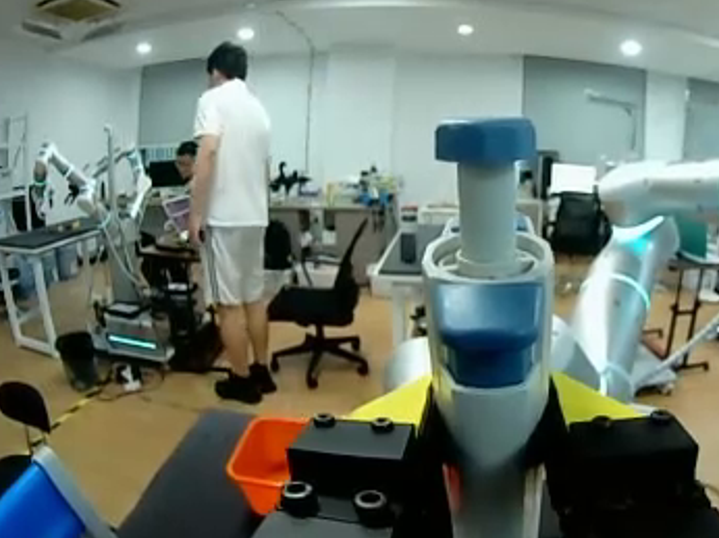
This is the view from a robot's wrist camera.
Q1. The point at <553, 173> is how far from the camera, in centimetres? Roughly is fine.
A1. 476

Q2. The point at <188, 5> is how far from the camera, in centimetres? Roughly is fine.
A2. 340

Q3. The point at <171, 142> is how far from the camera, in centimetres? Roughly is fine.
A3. 568

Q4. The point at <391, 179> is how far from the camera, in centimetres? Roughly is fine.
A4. 424

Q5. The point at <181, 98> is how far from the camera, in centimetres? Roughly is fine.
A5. 553

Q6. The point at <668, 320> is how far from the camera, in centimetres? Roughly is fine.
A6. 284

